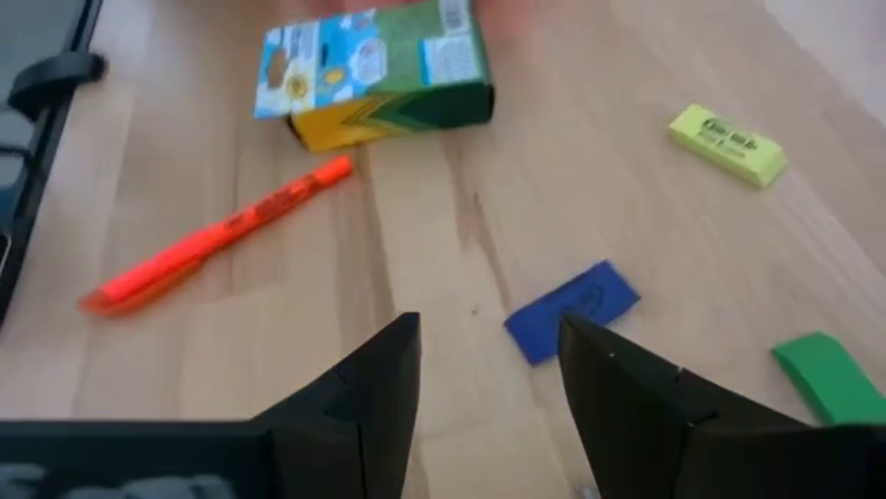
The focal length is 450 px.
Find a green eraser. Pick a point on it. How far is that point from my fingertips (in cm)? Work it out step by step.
Where the fingertips would meet: at (487, 327), depth ≈ 10.9 cm
Green eraser: at (831, 376), depth ≈ 15.2 cm
Forward = object depth - fingertip depth = 15.2 - 10.9 = 4.3 cm
Right of the fingertips ≈ 12.2 cm
Down from the fingertips ≈ 2.4 cm
Total distance = √(forward² + right² + down²) = √(4.3² + 12.2² + 2.4²) = 13.2 cm
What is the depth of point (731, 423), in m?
0.057
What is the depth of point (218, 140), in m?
0.252
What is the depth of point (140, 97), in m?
0.280
